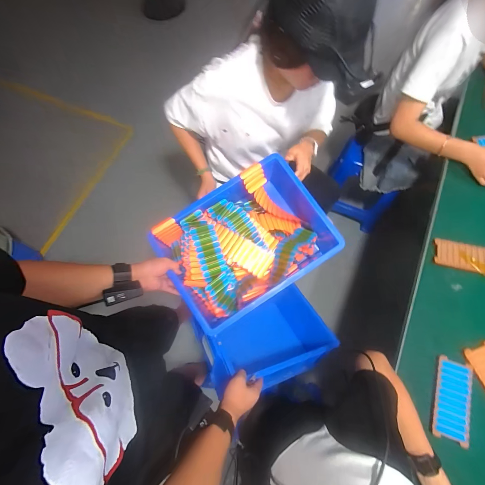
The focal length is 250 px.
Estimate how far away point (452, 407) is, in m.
0.588
